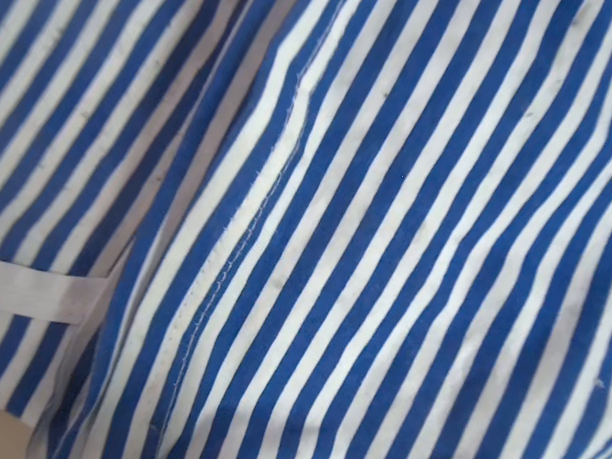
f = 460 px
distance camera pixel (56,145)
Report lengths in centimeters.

Pixel (56,145) sits about 12.5cm away.

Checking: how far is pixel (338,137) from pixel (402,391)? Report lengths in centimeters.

Around 6.9cm.

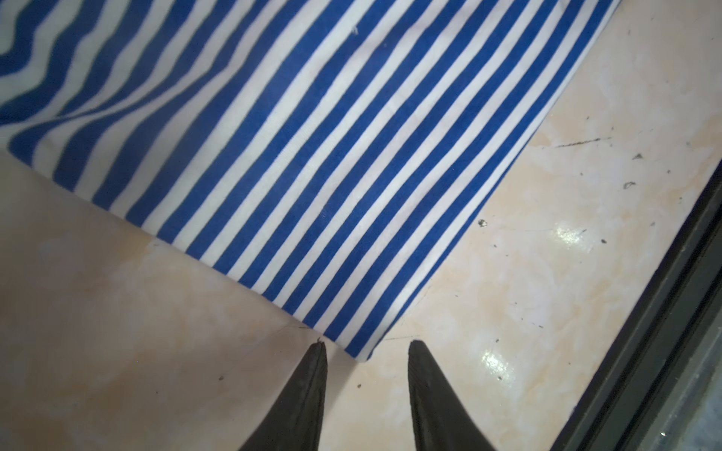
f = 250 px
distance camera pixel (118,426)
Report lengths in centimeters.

Pixel (118,426) sits about 9.9cm away.

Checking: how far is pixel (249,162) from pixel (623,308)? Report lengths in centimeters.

Around 21.4cm.

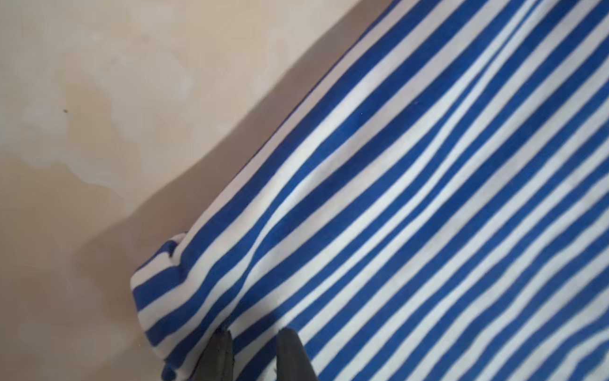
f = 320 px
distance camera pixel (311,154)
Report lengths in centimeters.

Pixel (311,154) sits about 9.5cm away.

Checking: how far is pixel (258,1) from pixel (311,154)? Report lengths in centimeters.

Around 4.9cm.

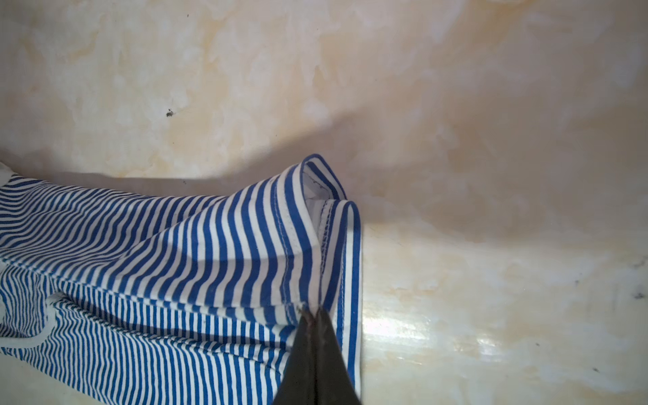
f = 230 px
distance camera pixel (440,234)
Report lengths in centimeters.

Pixel (440,234) sits about 13.4cm away.

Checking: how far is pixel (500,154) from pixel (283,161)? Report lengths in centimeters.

Around 13.1cm.

